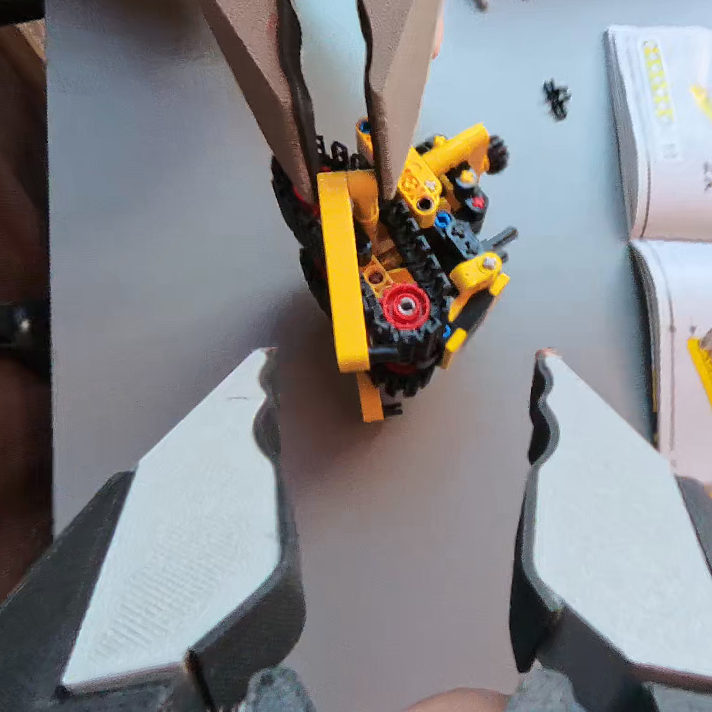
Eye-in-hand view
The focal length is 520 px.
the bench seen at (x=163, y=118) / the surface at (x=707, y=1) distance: 29.1 cm.
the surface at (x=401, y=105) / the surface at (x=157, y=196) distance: 15.3 cm.
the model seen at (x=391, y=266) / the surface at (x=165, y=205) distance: 13.3 cm.
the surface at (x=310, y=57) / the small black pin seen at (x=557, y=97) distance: 12.4 cm.
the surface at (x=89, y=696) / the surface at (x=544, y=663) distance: 5.7 cm.
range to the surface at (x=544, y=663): 6.7 cm.
